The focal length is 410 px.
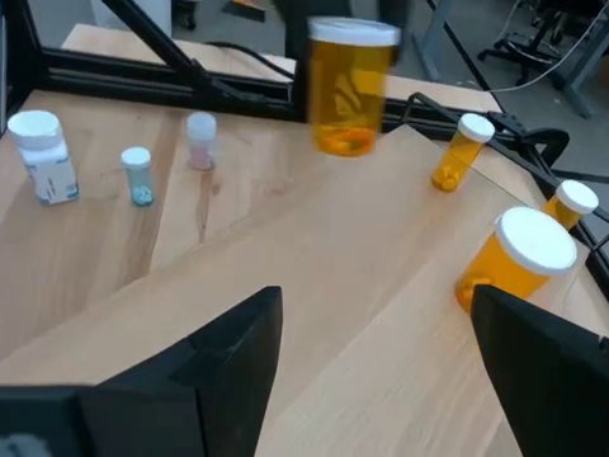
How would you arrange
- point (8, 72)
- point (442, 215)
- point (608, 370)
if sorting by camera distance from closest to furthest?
point (608, 370)
point (442, 215)
point (8, 72)

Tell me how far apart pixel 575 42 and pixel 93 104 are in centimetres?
369.9

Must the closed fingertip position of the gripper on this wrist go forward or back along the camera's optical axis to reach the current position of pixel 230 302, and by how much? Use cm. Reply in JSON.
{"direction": "forward", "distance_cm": 12.5}

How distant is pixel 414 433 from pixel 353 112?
16.8cm

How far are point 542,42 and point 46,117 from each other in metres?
3.741

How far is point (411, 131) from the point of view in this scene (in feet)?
1.245

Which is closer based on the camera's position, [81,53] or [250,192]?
[250,192]

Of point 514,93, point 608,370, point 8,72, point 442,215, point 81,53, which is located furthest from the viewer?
point 514,93

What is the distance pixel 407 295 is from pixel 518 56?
132.01 inches

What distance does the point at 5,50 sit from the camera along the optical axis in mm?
483

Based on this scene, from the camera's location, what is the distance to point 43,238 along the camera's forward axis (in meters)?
0.408

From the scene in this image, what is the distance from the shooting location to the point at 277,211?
11.18 inches

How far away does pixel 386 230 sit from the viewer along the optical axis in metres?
0.291

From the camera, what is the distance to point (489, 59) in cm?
300.8

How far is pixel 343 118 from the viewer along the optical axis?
0.218 metres

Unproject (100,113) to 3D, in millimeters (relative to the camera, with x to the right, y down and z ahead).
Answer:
(-259, -147, 542)

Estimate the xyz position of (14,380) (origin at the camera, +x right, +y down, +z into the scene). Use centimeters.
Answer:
(-12.8, 6.7, 19.0)

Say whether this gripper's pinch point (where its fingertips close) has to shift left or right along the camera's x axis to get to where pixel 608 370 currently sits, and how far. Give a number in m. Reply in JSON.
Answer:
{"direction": "right", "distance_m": 0.027}

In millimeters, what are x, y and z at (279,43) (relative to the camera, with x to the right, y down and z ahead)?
(-144, -1122, 2504)

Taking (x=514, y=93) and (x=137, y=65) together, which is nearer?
(x=137, y=65)

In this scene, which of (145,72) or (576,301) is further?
(145,72)

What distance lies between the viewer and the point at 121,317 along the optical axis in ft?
0.710

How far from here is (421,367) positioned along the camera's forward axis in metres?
0.225

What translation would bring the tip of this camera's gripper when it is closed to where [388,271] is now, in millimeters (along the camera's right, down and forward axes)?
(37, 9, 159)

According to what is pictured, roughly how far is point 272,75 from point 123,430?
2.229ft

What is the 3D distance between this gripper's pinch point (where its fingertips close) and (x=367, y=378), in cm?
12.6

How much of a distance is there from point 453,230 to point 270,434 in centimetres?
19.6
